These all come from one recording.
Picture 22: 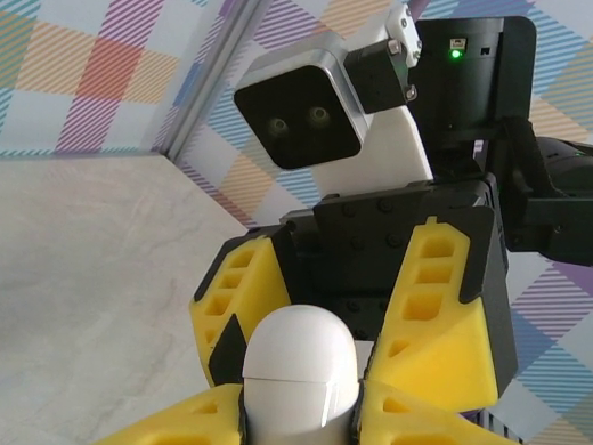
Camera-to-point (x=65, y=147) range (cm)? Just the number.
66.9
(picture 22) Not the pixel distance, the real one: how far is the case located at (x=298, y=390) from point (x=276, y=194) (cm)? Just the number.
76.1
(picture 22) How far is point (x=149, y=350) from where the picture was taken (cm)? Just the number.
43.7
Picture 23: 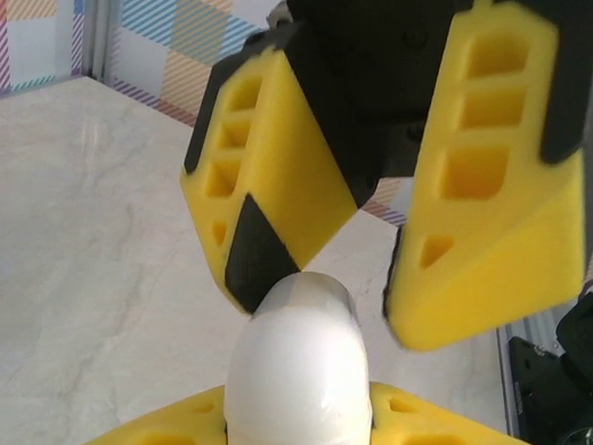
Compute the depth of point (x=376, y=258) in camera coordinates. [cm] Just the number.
59.2
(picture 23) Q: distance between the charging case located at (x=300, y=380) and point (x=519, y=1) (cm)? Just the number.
7.6
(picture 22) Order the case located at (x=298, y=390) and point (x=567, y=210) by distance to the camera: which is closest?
case located at (x=298, y=390)
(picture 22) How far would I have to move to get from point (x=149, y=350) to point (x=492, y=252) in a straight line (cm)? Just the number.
38.6
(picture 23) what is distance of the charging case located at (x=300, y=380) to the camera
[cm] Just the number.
5.6
